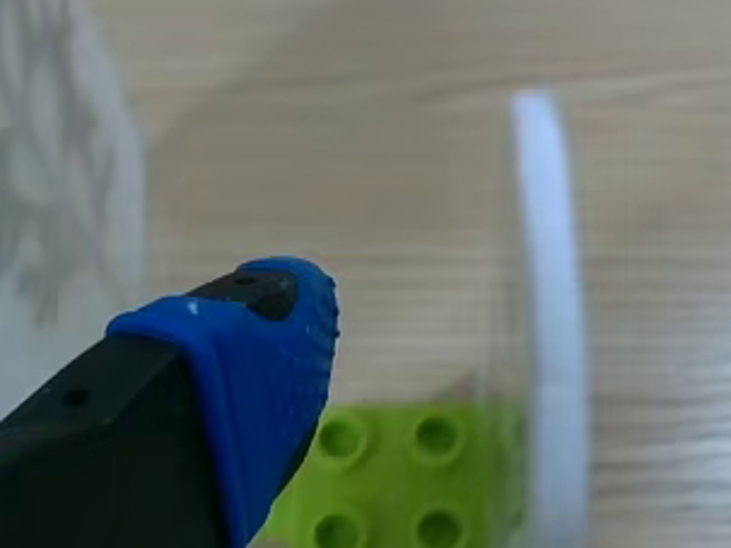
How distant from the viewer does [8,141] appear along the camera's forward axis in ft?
0.424

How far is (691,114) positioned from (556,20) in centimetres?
4.4

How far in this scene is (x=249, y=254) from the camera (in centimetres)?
20.4

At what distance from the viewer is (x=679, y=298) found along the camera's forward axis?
19.7 centimetres

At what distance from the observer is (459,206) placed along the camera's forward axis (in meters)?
0.210

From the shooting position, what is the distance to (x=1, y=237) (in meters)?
0.124

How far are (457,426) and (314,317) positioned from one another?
0.048 metres

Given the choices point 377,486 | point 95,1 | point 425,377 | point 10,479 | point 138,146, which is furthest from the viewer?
point 95,1

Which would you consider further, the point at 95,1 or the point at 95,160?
the point at 95,1

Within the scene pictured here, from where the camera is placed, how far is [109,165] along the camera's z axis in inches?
7.14

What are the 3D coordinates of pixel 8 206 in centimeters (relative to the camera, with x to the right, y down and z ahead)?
(-4.4, -0.9, 12.8)

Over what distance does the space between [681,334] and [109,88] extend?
122mm

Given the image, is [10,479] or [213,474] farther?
[213,474]

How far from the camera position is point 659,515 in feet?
0.567

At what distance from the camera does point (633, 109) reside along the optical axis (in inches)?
8.82

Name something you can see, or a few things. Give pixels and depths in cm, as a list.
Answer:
- green brick [389,498]: 15.3 cm
- thin white disc [544,365]: 18.8 cm

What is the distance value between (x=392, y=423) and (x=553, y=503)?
1.44 inches

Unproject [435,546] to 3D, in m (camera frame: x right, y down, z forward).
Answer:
(0.011, 0.044, 0.152)
